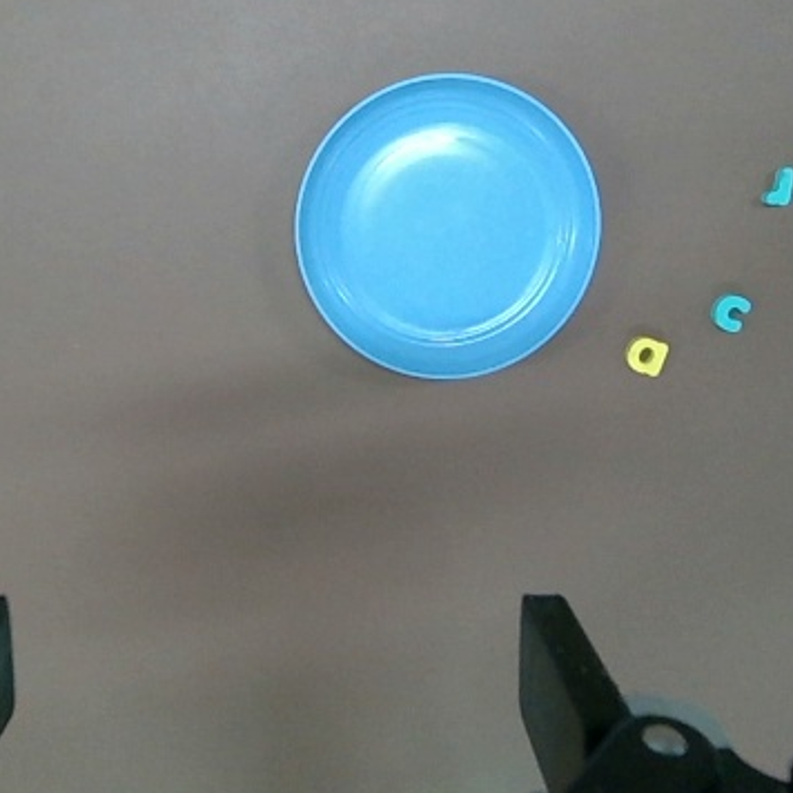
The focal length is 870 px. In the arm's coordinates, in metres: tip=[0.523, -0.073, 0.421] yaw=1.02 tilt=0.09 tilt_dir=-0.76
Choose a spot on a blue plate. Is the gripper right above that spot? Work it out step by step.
Blue plate: pixel (448, 228)
Going straight down, the gripper lands at: (318, 275)
Offset right in the picture ≈ 0.086 m
Offset up in the picture ≈ 0.027 m
Picture right, in the arm's axes = (cos(yaw), sin(yaw)) = (cos(1.02), sin(1.02)) = (0.523, 0.852)
Picture up, in the arm's axes = (-sin(yaw), cos(yaw)) = (-0.852, 0.523)
Move = offset right · picture right + offset up · picture up = 0.086 · (0.523, 0.852) + 0.027 · (-0.852, 0.523) = (0.022, 0.087) m
New position = tip + move = (0.523, -0.073) + (0.022, 0.087) = (0.545, 0.014) m
Distance to move = √(0.022² + 0.087²) = 0.090 m
Lined up (within 0.02 m)? 0.090 ≥ 0.02, so no
